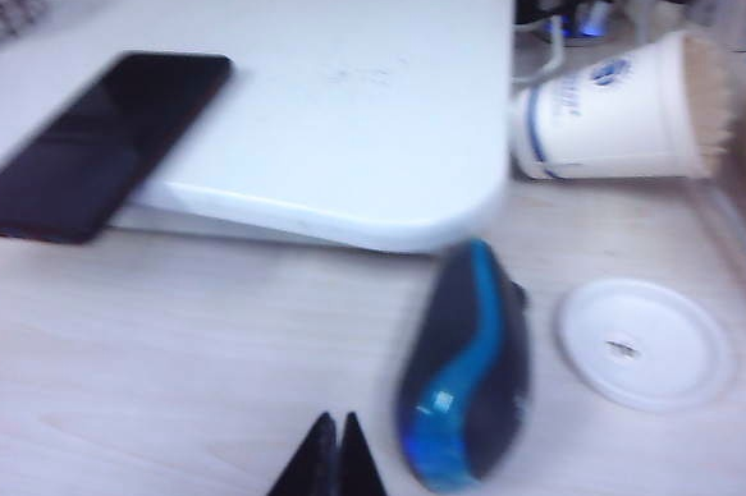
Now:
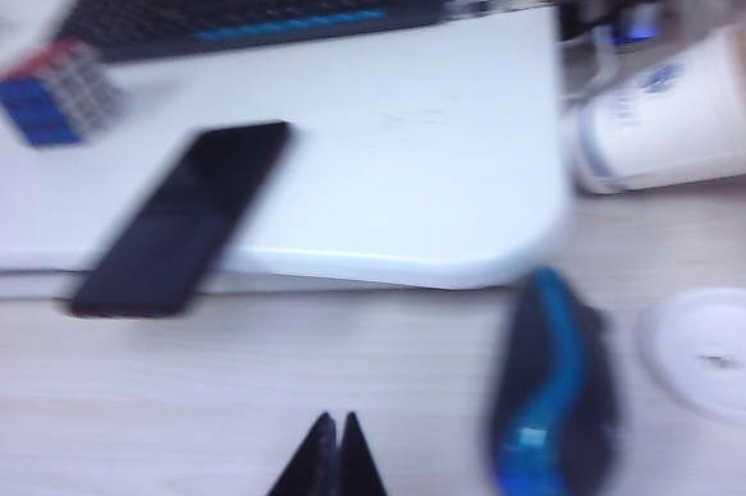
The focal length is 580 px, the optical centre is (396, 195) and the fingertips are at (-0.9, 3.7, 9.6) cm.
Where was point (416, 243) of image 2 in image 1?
[349, 201]
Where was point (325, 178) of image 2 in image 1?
[262, 122]
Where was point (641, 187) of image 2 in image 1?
[572, 176]
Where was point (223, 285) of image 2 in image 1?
[133, 220]
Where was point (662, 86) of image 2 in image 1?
[612, 80]
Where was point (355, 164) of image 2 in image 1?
[295, 112]
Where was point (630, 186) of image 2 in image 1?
[562, 173]
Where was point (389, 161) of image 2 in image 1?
[331, 115]
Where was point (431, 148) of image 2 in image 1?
[377, 109]
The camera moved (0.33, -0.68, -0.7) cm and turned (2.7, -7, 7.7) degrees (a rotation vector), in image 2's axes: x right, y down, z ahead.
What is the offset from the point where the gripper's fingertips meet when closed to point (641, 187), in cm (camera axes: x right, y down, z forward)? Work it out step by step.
In image 1: (572, 176)
Lens distortion: small, but there's too little parallax to triangulate reliably
Depth ≈ 31.9 cm
Right of the camera = (x − centre x) × depth / focal length = (641 − 396) × 31.9 / 580 = 13.5 cm
Down from the camera = (y − centre y) × depth / focal length = (187 − 195) × 31.9 / 580 = -0.4 cm
From the fingertips = (right, down, depth) − fingertips = (13.5, -0.4, 31.9) − (-0.9, 3.7, 9.6) = (14.4, -4.1, 22.3) cm
If I closed now, would that point be between the fingertips? no
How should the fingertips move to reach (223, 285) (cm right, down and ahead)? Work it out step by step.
In image 1: (133, 220)
Lens distortion: small
With the camera's turn undone = (133, 220) rotated by (-2.7, 7, -7.7) degrees = (220, 275)
Disparity in y = 275 − 285 = -10 px
Pixels from centre = 275 − 195 = 80 px
Depth = (focal length × move down − pixels from centre × move ahead) / disparity = (580 × (-0.68) − 80 × (-0.7)) / (-10) = (-394.4 − (-56)) / (-10) = -338.4 / (-10) = 33.8 cm
Right of the camera = (x − centre x) × depth / focal length = (223 − 396) × 33.8 / 580 = -10.1 cm
Down from the camera = (y − centre y) × depth / focal length = (285 − 195) × 33.8 / 580 = 5.2 cm
From the fingertips = (right, down, depth) − fingertips = (-10.1, 5.2, 33.8) − (-0.9, 3.7, 9.6) = (-9.2, 1.5, 24.2) cm
If I closed now, would that point be between the fingertips? no
